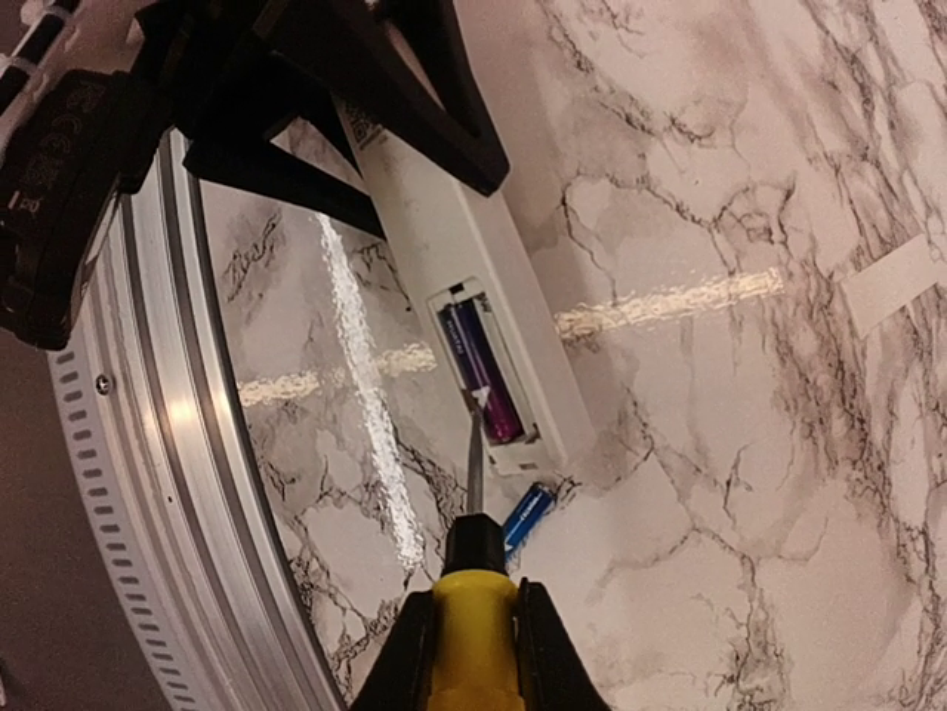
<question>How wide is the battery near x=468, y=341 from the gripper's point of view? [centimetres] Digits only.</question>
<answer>1.1</answer>
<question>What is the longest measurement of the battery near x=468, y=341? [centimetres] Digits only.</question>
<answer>4.5</answer>
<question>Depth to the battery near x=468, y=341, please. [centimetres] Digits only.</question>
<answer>15.2</answer>
